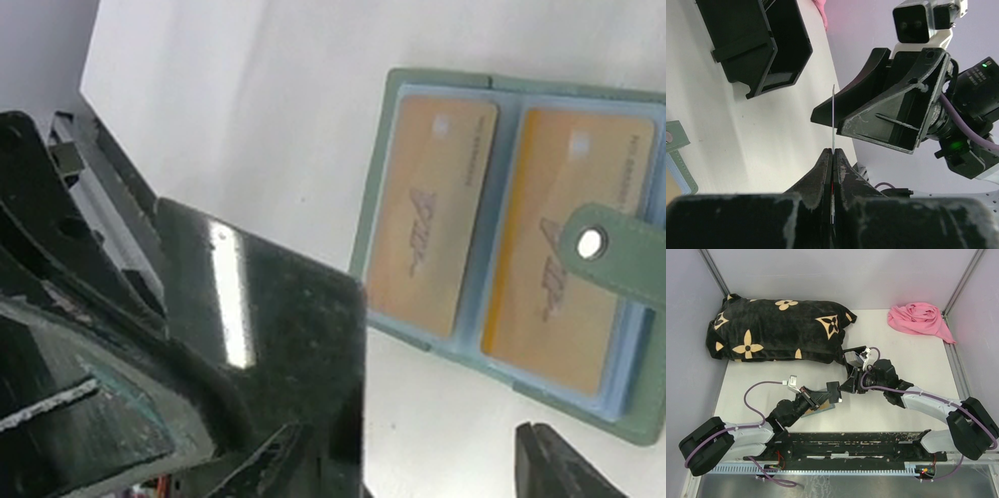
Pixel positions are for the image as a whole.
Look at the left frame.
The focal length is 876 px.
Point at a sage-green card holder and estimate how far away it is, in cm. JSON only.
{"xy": [663, 287], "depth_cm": 24.0}
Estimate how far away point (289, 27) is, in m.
0.423
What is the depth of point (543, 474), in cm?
11.4
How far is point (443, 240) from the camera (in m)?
0.322
